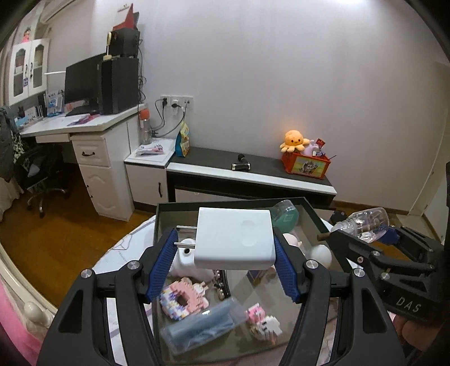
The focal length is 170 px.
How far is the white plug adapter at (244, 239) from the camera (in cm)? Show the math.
Real span ≈ 4.8 cm
Endpoints: (195, 238), (274, 241)
Apparent span = sqrt((274 - 195)^2 + (241 - 238)^2) = 79 px
Depth = focal length * real span / apparent span = 170 * 4.8 / 79 = 10.3 cm
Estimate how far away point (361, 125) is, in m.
1.070
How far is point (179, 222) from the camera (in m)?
0.287
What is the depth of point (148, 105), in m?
1.142
